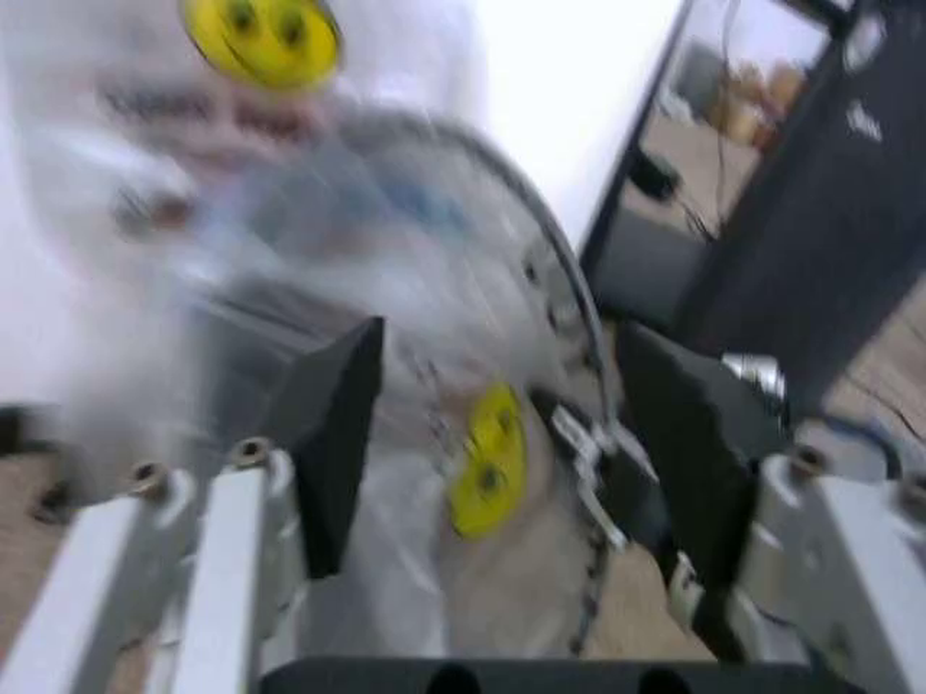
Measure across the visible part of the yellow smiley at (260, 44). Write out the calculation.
True span ≈ 10.1 cm
Endpoints: (196, 44), (337, 44)
Span in pixels = 337 - 196 = 141 px
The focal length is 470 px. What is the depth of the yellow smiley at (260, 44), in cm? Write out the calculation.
Depth = focal length * true span / span in pixels = 470 * 10.1 / 141 = 33.7 cm
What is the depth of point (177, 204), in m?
0.382
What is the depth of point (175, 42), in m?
0.329
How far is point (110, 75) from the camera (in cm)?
32.4
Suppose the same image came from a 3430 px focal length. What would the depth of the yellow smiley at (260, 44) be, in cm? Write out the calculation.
Depth = focal length * true span / span in pixels = 3430 * 10.1 / 141 = 245.7 cm
